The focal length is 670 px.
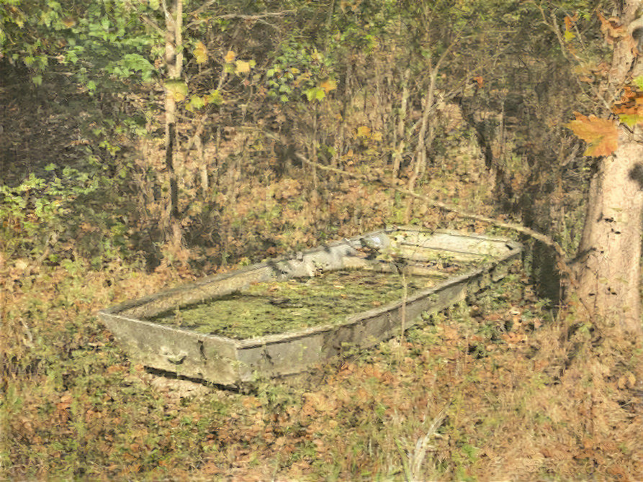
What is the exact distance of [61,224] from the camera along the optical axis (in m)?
8.75

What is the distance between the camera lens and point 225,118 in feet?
40.3

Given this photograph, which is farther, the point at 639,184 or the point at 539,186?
the point at 539,186

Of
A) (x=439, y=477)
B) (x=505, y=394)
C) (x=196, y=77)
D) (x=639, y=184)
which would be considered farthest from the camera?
(x=196, y=77)

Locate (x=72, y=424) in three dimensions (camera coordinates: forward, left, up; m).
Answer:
(5.50, 2.04, -1.51)

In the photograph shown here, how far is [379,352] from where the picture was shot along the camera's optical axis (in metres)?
6.47

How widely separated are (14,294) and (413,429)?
15.7ft

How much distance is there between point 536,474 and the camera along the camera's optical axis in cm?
485

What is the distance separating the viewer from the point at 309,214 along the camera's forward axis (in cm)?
1064

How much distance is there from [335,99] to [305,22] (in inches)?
92.6

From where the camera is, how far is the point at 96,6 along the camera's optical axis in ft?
26.6

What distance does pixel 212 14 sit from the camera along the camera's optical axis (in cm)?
889

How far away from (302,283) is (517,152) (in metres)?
6.37

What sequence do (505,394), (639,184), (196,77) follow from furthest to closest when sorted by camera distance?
(196,77) > (639,184) > (505,394)

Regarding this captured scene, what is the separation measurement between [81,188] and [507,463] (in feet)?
19.5

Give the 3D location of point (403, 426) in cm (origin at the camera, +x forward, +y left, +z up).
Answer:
(519, -63, -143)

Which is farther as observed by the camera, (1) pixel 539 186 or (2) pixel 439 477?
(1) pixel 539 186

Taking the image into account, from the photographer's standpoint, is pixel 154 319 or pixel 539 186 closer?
pixel 154 319

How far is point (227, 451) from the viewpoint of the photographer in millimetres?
5200

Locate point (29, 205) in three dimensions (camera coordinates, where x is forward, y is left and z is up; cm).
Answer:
(939, 407, 50)

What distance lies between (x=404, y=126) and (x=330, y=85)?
349 cm

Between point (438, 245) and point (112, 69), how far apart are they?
5061mm

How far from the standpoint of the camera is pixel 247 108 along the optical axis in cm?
1227
